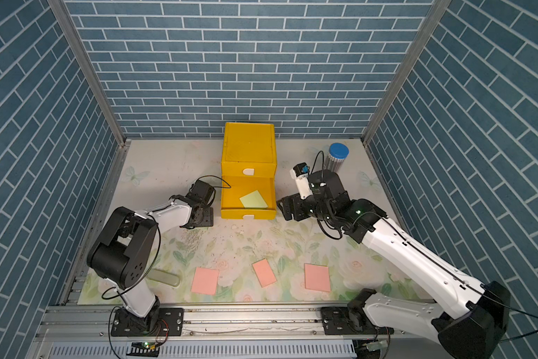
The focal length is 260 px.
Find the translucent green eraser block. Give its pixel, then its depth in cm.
(172, 280), 80.0 cm
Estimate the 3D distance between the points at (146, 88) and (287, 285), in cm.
91.1
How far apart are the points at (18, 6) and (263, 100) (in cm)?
83.1
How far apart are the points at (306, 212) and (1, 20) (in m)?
0.90
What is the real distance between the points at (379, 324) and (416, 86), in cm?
81.4
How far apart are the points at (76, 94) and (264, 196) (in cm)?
77.1
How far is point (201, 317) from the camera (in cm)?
77.5
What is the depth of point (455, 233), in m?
0.77
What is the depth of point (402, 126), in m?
1.01
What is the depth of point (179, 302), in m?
0.79
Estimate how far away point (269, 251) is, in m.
0.89
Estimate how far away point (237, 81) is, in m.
1.03
